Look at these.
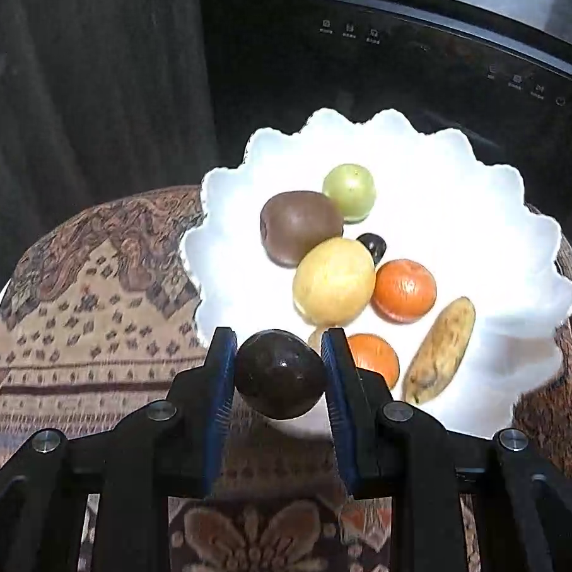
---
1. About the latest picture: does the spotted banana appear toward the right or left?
right
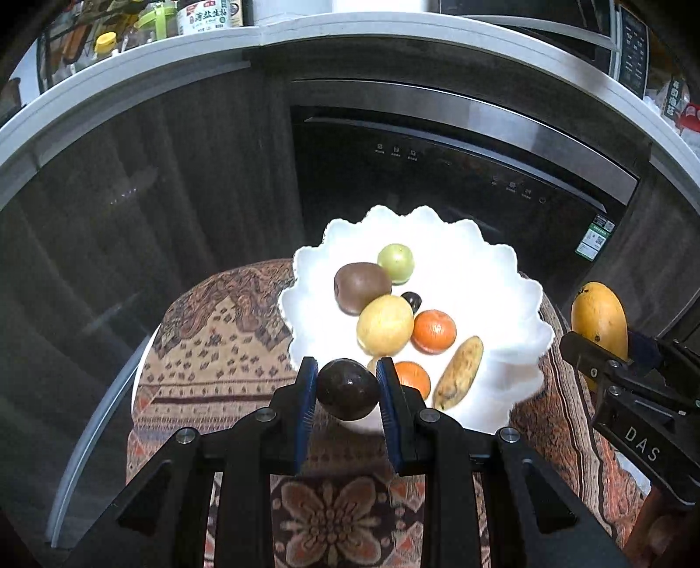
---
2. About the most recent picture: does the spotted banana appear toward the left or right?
right
